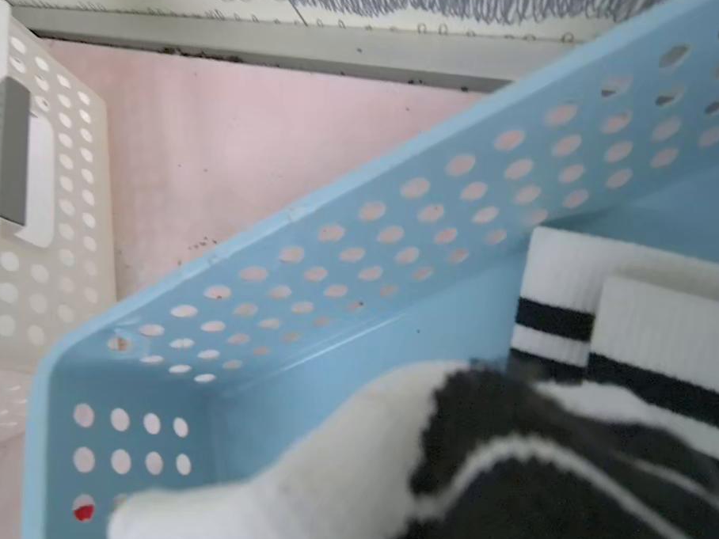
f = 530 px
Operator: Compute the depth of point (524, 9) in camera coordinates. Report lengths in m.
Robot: Roughly 0.243m.
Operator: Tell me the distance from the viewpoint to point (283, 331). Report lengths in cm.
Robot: Roughly 20.9cm.
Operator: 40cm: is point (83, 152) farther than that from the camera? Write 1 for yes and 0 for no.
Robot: 0
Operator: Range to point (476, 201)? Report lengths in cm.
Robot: Roughly 17.3cm.
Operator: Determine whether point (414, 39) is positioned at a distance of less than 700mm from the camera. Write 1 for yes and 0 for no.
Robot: 1
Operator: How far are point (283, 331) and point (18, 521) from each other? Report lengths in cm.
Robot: Roughly 19.8cm.
